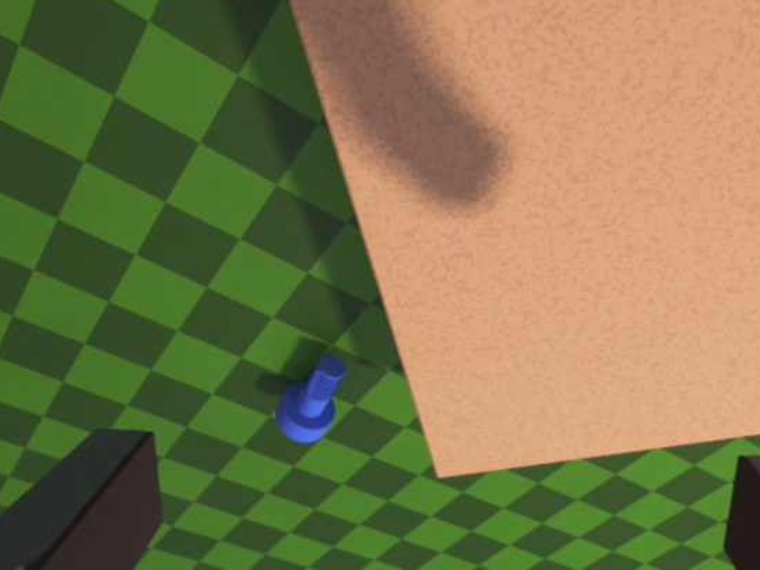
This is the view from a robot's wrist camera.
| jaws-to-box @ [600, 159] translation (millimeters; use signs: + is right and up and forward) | (+37, +52, +54) |
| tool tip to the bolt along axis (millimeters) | 123 |
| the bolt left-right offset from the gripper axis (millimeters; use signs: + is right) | -53 |
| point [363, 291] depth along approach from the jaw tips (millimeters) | 125 |
